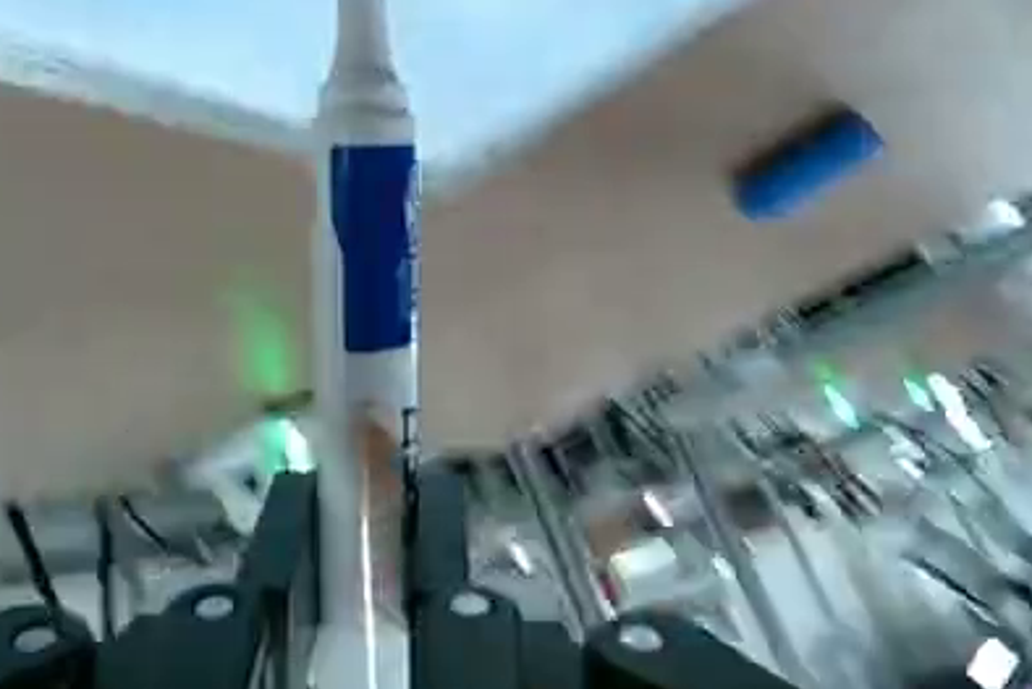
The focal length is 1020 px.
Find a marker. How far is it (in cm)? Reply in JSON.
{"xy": [365, 129], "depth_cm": 13.2}
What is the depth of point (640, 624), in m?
0.105
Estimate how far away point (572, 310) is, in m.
0.959
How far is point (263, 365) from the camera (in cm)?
79.2
